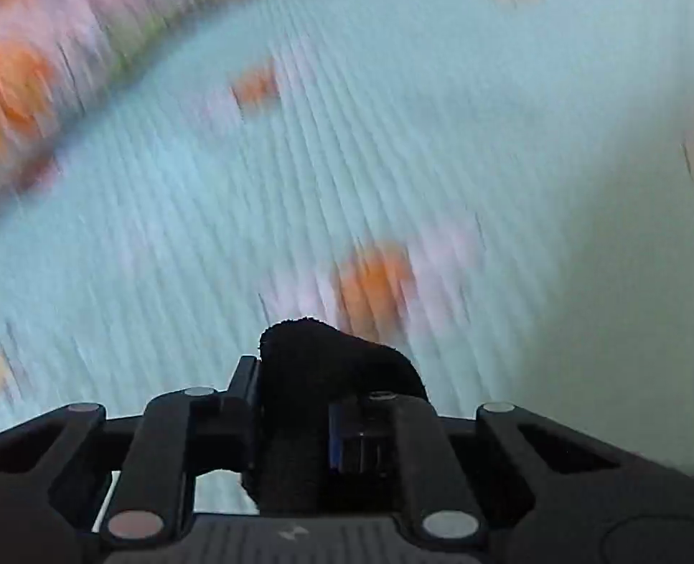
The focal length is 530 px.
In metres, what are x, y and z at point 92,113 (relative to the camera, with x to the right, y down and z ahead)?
(-0.415, -0.275, 0.776)

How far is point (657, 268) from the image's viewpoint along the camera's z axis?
10.63 inches

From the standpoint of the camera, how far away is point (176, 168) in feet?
1.798

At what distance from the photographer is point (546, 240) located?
12.43 inches

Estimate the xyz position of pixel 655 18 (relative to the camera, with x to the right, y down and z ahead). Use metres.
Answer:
(0.337, -0.270, 0.450)

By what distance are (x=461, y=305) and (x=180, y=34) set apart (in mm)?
793

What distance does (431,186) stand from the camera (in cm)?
39.0

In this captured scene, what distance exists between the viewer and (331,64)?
0.604m

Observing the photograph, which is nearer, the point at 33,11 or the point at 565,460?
the point at 565,460

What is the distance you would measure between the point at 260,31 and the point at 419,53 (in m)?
0.341

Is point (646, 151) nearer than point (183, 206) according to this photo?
Yes

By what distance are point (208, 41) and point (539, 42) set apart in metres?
0.551

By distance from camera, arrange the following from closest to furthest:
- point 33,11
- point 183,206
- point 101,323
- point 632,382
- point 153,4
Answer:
point 632,382, point 101,323, point 183,206, point 33,11, point 153,4

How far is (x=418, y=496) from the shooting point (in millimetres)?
64

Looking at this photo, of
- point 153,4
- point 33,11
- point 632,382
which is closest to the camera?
point 632,382

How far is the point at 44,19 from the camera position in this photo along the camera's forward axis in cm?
62.6

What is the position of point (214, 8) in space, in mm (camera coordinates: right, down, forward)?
(-236, -500, 867)

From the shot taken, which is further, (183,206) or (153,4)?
(153,4)

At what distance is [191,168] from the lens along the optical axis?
53.5 centimetres

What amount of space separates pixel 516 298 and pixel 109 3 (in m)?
0.741

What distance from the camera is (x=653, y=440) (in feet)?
0.689

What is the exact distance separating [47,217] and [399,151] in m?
0.440

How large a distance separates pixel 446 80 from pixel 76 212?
0.439m
